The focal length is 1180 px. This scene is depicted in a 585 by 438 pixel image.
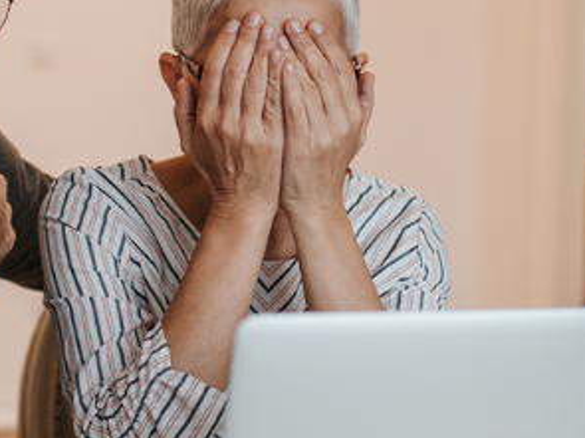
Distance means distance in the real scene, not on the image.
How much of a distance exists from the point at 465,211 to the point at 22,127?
1.67 m

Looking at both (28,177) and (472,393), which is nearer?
(472,393)

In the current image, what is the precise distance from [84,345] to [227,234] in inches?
6.8

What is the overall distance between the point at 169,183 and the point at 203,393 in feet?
1.18

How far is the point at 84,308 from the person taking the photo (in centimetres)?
113

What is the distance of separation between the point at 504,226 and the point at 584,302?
0.39 metres

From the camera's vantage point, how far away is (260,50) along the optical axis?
1.19 metres

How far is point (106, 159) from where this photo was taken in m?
3.88

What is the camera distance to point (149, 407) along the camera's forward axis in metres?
1.03

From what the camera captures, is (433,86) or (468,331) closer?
(468,331)

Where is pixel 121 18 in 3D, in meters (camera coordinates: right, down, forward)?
(-0.56, -0.66, 3.87)

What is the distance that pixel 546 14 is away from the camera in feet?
13.5

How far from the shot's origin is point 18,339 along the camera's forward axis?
3.85 metres

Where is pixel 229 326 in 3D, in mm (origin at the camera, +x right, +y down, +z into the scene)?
(-59, 99, 1091)

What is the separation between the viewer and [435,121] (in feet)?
14.4

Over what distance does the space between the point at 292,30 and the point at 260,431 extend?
633 millimetres

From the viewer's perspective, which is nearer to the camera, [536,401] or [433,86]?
[536,401]

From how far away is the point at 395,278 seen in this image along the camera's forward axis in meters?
1.31

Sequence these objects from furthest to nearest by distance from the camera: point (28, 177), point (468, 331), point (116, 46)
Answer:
point (116, 46)
point (28, 177)
point (468, 331)

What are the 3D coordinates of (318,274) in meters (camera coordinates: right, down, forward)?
(0.03, 0.06, 1.17)

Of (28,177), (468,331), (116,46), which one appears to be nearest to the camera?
(468,331)

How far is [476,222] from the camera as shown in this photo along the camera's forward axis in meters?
4.46

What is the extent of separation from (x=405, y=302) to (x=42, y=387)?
0.44 m
